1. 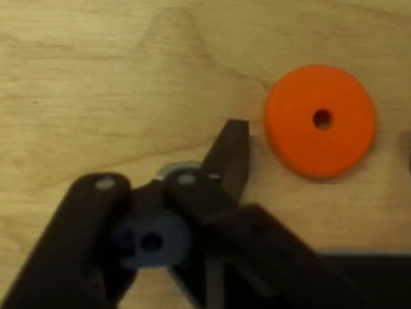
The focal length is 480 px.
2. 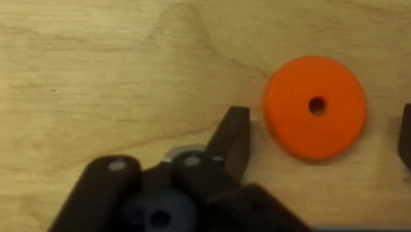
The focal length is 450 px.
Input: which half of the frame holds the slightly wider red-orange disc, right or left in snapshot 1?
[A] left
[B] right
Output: B
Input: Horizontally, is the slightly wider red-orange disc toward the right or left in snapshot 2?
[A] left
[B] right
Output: B
